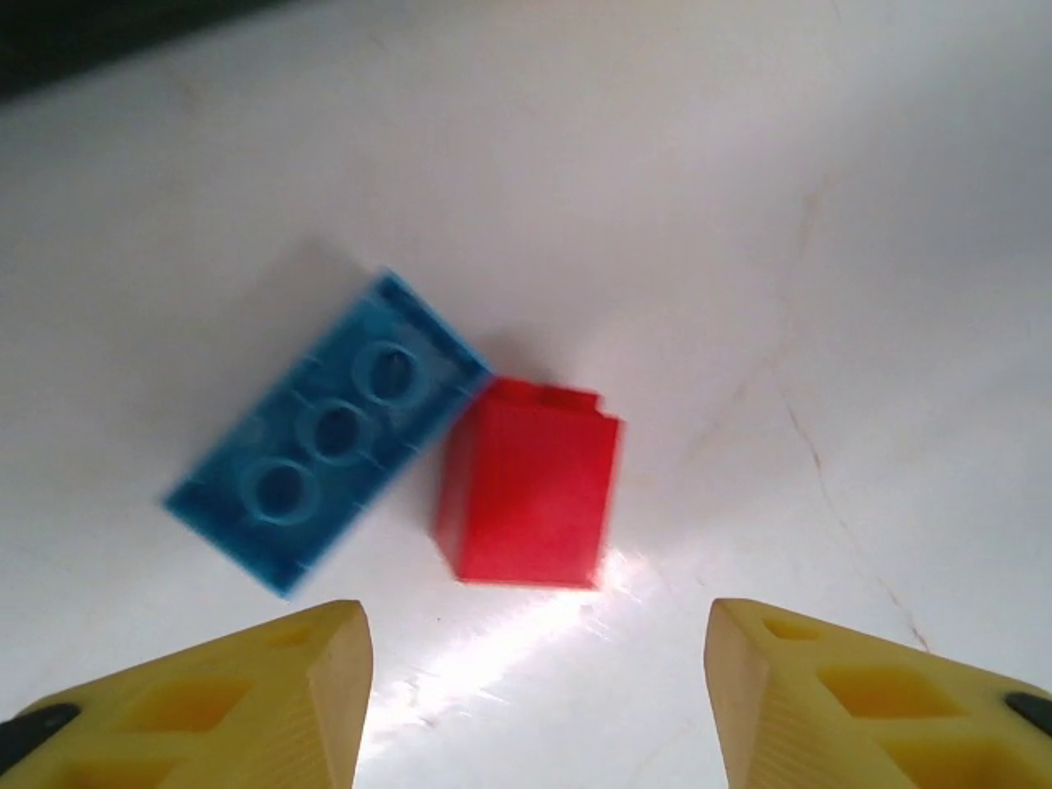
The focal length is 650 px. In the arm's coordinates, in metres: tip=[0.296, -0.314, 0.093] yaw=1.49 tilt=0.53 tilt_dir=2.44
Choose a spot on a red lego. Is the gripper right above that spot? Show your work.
Red lego: at (523, 500)
Going straight down, the gripper lands at: (473, 561)
Error right in the picture ≈ 0.010 m
Error up in the picture ≈ 0.012 m
Picture right, in the arm's axes = (cos(yaw), sin(yaw)) = (cos(1.49), sin(1.49)) = (0.081, 0.997)
Picture up, in the arm's axes = (-sin(yaw), cos(yaw)) = (-0.997, 0.081)
Move = error right · picture right + error up · picture up = 0.010 · (0.081, 0.997) + 0.012 · (-0.997, 0.081) = (-0.011, 0.011) m
Goal = tip + move = (0.296, -0.314) + (-0.011, 0.011) = (0.285, -0.303) m
Distance to move = √((-0.011)² + 0.011²) = 0.016 m
Lined up (within 0.02 m)? 0.016 < 0.02, so yes
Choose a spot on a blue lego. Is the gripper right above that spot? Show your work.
Blue lego: at (388, 378)
Going straight down, the gripper lands at: (473, 561)
Error right in the picture ≈ -0.016 m
Error up in the picture ≈ 0.037 m
Picture right, in the arm's axes = (cos(yaw), sin(yaw)) = (cos(1.49), sin(1.49)) = (0.081, 0.997)
Picture up, in the arm's axes = (-sin(yaw), cos(yaw)) = (-0.997, 0.081)
Move = error right · picture right + error up · picture up = -0.016 · (0.081, 0.997) + 0.037 · (-0.997, 0.081) = (-0.038, -0.013) m
Goal = tip + move = (0.296, -0.314) + (-0.038, -0.013) = (0.258, -0.327) m
Distance to move = √((-0.038)² + (-0.013)²) = 0.040 m
Lined up (within 0.02 m)? 0.040 ≥ 0.02, so no
